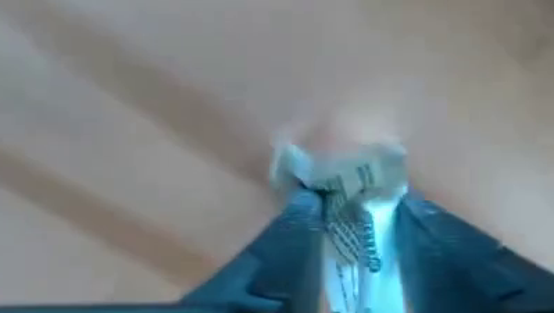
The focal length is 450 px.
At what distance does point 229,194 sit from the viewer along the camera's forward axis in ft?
0.346

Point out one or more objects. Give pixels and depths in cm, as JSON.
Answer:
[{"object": "pale packet", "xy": [358, 227], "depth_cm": 9.8}]

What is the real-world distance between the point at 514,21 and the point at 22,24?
0.088 m

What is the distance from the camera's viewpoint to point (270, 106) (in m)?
0.090

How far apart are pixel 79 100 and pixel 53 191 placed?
27 mm

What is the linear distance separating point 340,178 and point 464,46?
0.119 ft

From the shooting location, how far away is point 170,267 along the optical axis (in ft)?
0.402

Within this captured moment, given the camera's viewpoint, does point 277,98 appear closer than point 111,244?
Yes

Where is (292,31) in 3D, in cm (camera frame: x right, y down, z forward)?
(0.3, -2.3, 8.0)

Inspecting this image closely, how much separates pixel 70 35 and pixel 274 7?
3.8 cm

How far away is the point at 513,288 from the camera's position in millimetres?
59

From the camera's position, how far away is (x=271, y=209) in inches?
4.22

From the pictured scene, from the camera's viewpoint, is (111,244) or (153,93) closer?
(153,93)

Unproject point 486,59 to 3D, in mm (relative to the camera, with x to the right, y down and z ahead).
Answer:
(39, -18, 80)

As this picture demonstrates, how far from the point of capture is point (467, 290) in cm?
6.5

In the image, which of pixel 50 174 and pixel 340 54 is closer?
pixel 340 54

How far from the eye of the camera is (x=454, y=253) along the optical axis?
71 millimetres

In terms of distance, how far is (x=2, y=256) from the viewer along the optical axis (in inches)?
4.91
